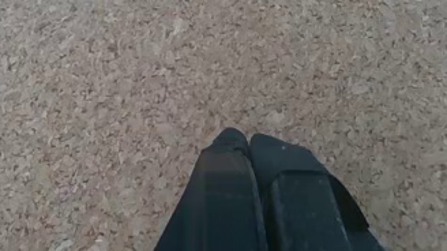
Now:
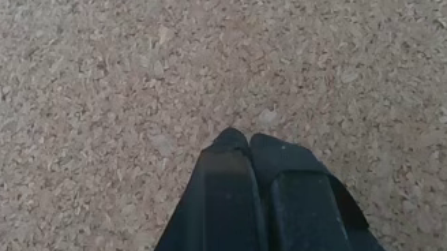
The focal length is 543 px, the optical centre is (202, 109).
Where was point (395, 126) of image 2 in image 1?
[401, 142]
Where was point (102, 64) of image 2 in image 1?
[114, 47]
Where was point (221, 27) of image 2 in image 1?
[236, 26]
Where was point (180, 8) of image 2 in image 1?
[197, 2]
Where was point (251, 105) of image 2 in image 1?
[259, 105]
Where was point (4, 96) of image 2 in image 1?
[10, 66]
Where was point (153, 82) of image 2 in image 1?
[163, 71]
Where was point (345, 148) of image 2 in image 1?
[349, 157]
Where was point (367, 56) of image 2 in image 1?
[378, 71]
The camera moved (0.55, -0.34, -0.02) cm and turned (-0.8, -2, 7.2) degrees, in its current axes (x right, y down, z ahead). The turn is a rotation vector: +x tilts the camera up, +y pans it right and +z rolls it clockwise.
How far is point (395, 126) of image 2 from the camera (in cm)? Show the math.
In image 1: (401, 142)
Lens distortion: small
With the camera's turn undone = (401, 142) rotated by (0.8, 2, -7.2) degrees = (425, 108)
Disparity in x = 425 − 395 = 30 px
Pixels from centre = 425 − 202 = 223 px
Depth = (focal length × move right − pixels from centre × move ahead) / disparity = (543 × 0.55 − 223 × (-0.02)) / 30 = (298.65 − (-4.46)) / 30 = 303.11 / 30 = 10.1 cm
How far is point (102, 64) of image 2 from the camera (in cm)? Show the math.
In image 1: (114, 47)
Lens distortion: small
With the camera's turn undone = (114, 47) rotated by (0.8, 2, -7.2) degrees = (126, 50)
Disparity in x = 126 − 102 = 24 px
Pixels from centre = 126 − 202 = -76 px
Depth = (focal length × move right − pixels from centre × move ahead) / disparity = (543 × 0.55 − (-76) × (-0.02)) / 24 = (298.65 − 1.52) / 24 = 297.13 / 24 = 12.4 cm
